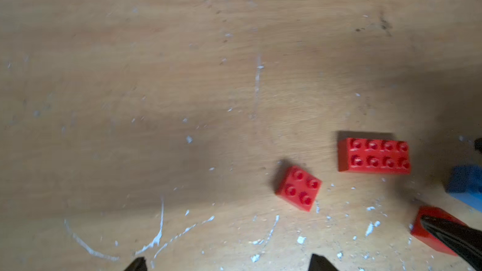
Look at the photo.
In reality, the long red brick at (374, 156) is 3 centimetres wide.
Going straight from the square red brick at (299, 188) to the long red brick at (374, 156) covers 8 centimetres.
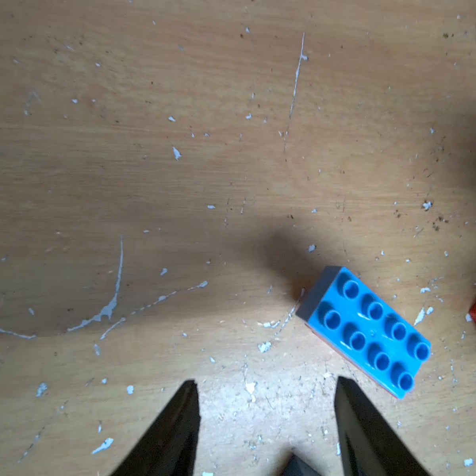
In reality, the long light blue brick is 4 centimetres wide.
